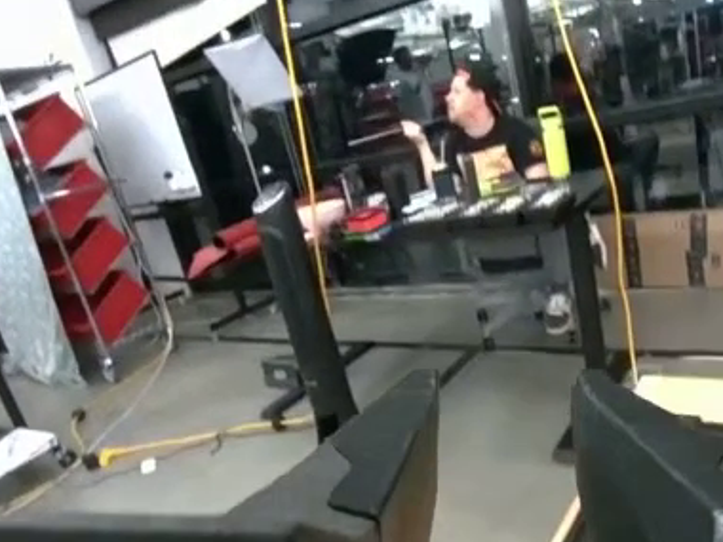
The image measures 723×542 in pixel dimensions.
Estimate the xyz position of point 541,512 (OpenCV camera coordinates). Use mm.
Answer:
(494, 663, 1622)

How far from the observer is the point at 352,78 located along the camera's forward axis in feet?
11.90

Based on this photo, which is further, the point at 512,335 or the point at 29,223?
the point at 29,223

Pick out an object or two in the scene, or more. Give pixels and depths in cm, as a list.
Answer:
- person (482, 115): 238.6 cm

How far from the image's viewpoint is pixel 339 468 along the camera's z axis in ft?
0.22

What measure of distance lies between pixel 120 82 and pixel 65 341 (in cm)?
144.1

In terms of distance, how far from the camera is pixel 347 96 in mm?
3665

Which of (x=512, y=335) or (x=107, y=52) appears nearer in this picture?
(x=512, y=335)

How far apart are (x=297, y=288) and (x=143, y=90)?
216.0cm

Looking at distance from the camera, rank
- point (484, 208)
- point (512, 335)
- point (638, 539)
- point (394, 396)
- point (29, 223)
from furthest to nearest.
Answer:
1. point (29, 223)
2. point (512, 335)
3. point (484, 208)
4. point (394, 396)
5. point (638, 539)

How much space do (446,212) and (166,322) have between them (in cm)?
249.1

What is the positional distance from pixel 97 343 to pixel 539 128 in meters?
2.65

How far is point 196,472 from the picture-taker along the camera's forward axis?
7.839 ft

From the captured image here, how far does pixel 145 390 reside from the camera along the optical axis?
3.35 meters

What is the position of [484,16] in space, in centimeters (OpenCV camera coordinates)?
(64.6, -132.6, 319.2)

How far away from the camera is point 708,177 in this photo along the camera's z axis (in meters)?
2.93

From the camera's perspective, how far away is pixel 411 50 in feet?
11.24

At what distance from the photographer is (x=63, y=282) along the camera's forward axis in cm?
352.5
